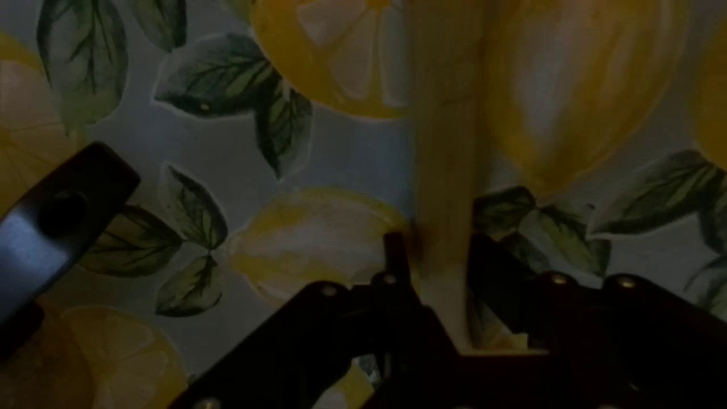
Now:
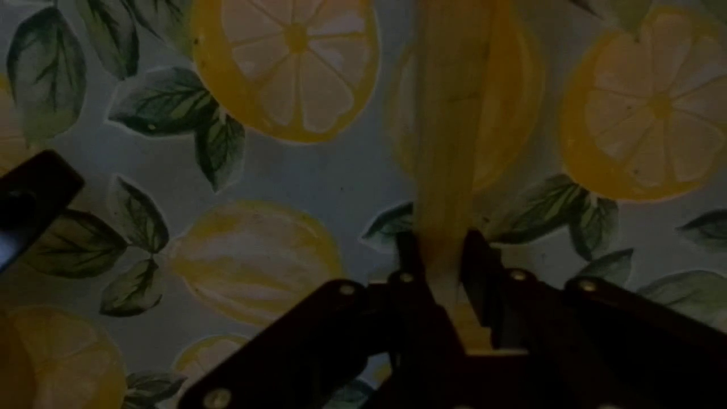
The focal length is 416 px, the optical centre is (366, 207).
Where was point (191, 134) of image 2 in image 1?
[250, 113]
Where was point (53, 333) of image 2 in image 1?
[108, 334]
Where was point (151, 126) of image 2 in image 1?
[204, 106]
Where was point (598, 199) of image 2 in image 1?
out of view
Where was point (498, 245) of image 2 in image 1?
[608, 236]
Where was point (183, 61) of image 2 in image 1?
[238, 25]
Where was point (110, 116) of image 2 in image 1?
[157, 95]
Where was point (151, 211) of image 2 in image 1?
[207, 203]
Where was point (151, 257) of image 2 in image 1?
[209, 253]
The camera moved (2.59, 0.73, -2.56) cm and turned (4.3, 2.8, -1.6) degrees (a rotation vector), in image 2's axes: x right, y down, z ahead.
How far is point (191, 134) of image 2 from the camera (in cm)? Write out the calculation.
Match in image 1: (250, 113)
Lens distortion: small
Corrected for the turn = (250, 113) rotated by (-4.3, -2.8, 1.6) degrees = (232, 141)
Parallax in x = 232 - 191 = 41 px
Pixels from centre = 232 - 366 = -134 px
Depth = (focal length × move right - pixels from centre × move ahead) / parallax = (416 × 2.59 - (-134) × (-2.56)) / 41 = (1077.44 - 343.04) / 41 = 734.4 / 41 = 17.9 cm
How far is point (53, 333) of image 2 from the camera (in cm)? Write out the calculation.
Match in image 1: (108, 334)
Lens distortion: small
Corrected for the turn = (108, 334) rotated by (-4.3, -2.8, 1.6) degrees = (67, 366)
Parallax in y = 366 - 333 = 33 px
Pixels from centre = 366 - 207 = 159 px
Depth = (focal length × move down - pixels from centre × move ahead) / parallax = (416 × 0.73 - 159 × (-2.56)) / 33 = (303.68 - (-407.04)) / 33 = 710.72 / 33 = 21.5 cm
